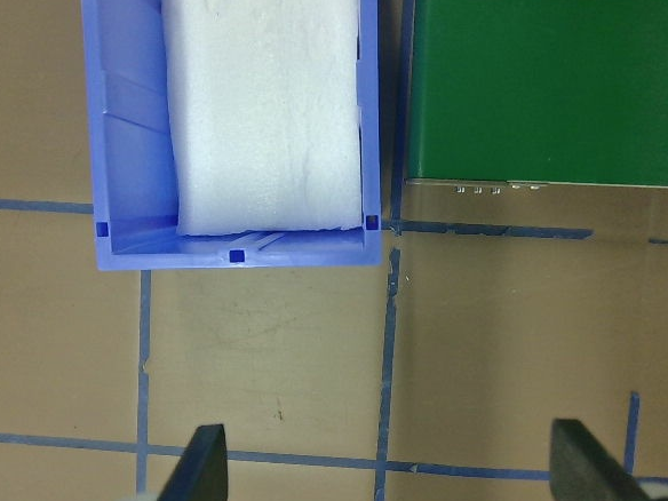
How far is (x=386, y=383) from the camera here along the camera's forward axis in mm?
520

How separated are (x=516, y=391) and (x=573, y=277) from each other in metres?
0.123

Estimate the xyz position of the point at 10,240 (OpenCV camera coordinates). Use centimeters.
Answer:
(-31.8, -1.0, 52.6)

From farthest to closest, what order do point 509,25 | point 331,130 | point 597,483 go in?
1. point 331,130
2. point 509,25
3. point 597,483

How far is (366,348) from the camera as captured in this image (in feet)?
1.699

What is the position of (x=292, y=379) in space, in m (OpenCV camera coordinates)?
(-0.041, 0.127, 0.525)

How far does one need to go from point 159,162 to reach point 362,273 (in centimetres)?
20.9

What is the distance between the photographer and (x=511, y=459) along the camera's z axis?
0.521 m

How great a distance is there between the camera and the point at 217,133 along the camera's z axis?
470 mm

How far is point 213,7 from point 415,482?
48.5 centimetres

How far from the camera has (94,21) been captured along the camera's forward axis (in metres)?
0.363

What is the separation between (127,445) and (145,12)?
1.350 ft

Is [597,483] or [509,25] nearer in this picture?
[597,483]

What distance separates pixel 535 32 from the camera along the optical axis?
1.346 feet

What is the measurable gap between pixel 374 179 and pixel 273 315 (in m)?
0.211

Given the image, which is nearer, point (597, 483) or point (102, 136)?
point (597, 483)

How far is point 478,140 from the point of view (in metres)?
0.419

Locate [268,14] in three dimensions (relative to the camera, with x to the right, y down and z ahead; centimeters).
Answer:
(-5.7, -20.5, 45.9)

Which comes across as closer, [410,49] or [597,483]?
[597,483]

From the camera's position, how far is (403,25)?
0.485m

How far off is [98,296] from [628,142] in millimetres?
496

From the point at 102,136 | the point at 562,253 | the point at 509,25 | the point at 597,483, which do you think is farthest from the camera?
the point at 562,253

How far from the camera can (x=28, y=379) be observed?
0.540 meters
